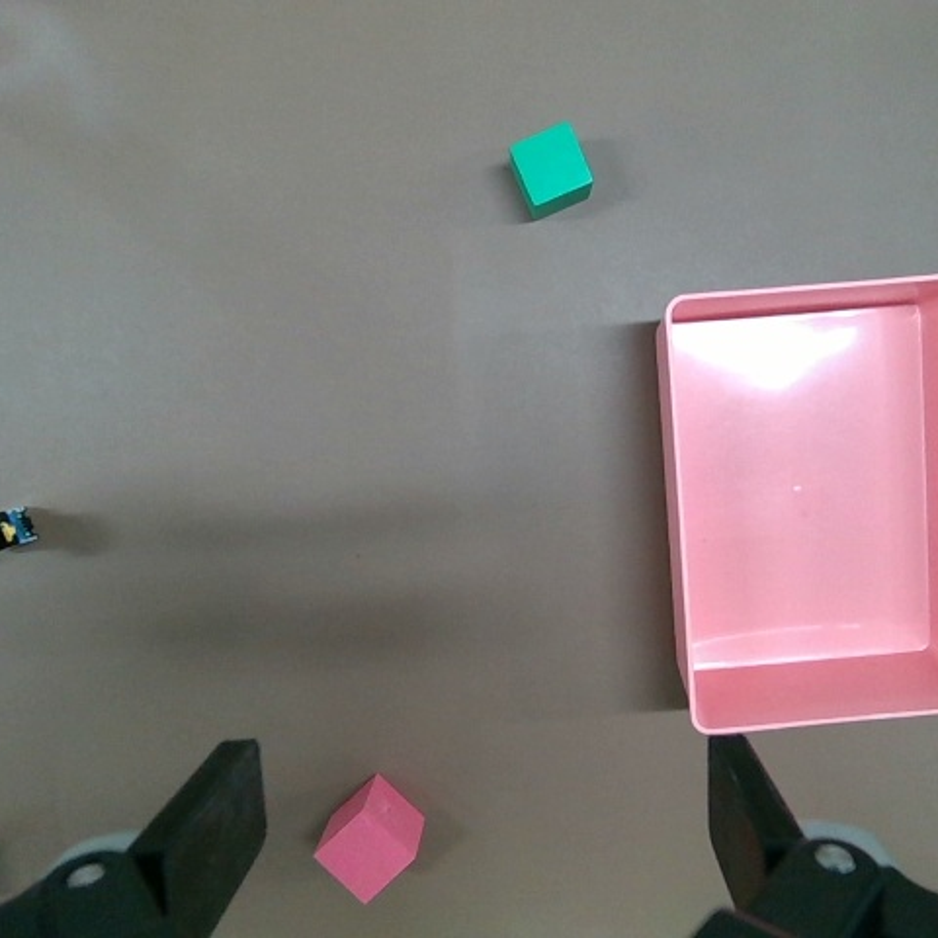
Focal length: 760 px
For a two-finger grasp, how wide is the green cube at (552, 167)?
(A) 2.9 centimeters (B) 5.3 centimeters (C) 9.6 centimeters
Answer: (B) 5.3 centimeters
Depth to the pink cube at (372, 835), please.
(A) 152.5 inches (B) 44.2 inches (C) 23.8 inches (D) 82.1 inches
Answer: (C) 23.8 inches
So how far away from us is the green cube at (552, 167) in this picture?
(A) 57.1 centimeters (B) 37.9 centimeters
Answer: (A) 57.1 centimeters
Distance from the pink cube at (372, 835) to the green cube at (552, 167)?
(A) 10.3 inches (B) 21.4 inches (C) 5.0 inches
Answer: (B) 21.4 inches
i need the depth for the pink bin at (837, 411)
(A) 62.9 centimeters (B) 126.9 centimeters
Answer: (A) 62.9 centimeters
